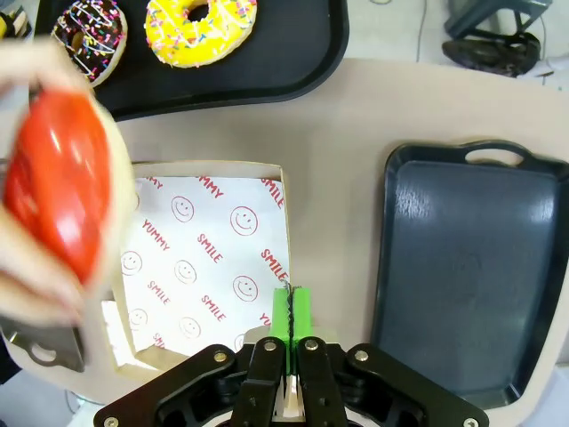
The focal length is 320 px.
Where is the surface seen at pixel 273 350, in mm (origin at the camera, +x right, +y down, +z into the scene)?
(-4, 44, 104)

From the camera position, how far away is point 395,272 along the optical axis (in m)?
0.380

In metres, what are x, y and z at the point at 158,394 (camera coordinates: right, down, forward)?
(-0.037, 0.050, 0.080)

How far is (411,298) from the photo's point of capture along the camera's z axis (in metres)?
0.383

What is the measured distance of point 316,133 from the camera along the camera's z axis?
363 mm

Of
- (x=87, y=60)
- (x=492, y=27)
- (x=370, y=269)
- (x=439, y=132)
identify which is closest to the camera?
(x=87, y=60)

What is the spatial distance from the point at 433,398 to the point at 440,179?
327mm

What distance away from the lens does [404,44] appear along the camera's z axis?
1146 mm

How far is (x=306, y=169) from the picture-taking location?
37.3 cm

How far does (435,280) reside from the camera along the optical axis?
1.231 ft

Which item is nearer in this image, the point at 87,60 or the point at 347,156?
the point at 87,60

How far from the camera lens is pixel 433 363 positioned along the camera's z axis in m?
0.400

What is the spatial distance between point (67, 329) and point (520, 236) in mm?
754

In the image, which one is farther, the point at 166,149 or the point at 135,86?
the point at 166,149

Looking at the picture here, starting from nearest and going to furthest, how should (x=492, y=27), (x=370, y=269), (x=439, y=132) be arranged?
(x=439, y=132)
(x=370, y=269)
(x=492, y=27)

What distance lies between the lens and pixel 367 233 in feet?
1.244

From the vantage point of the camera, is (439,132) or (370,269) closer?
(439,132)

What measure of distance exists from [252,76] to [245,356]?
0.689 ft

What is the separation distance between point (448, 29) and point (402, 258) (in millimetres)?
1239

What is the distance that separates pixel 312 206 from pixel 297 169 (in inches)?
1.87

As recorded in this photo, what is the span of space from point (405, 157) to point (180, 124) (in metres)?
0.275

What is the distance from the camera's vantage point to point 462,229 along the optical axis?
14.11 inches

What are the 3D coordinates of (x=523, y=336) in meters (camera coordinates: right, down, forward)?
(0.363, 0.175, 0.375)
